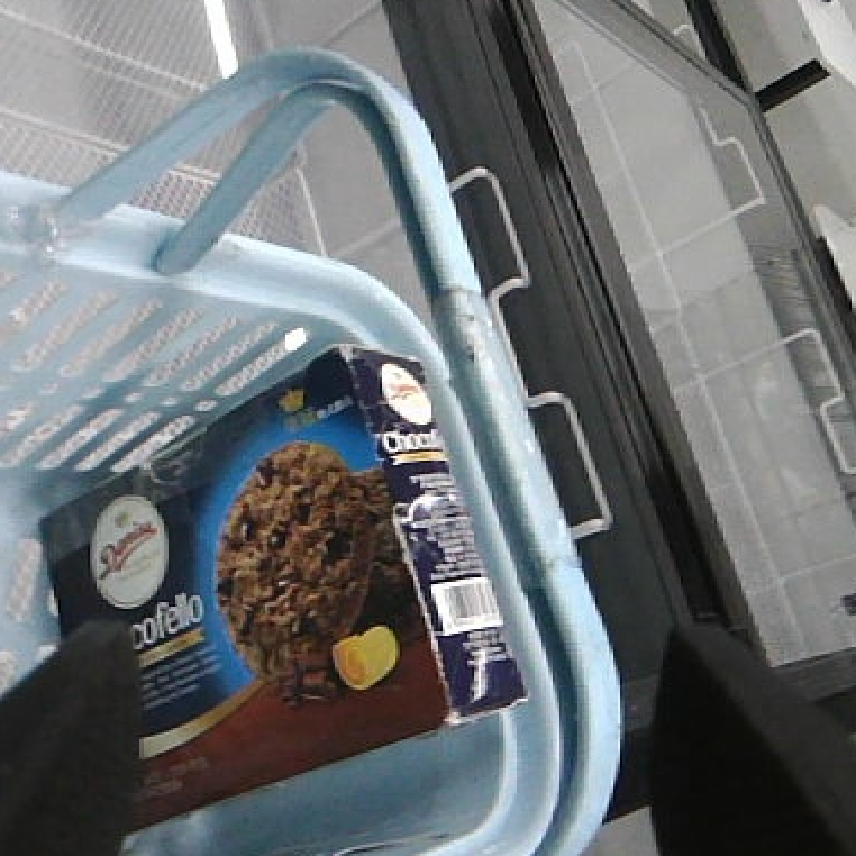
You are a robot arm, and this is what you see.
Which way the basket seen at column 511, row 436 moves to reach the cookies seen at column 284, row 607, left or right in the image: left.
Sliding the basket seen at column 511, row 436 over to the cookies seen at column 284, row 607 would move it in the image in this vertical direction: down.
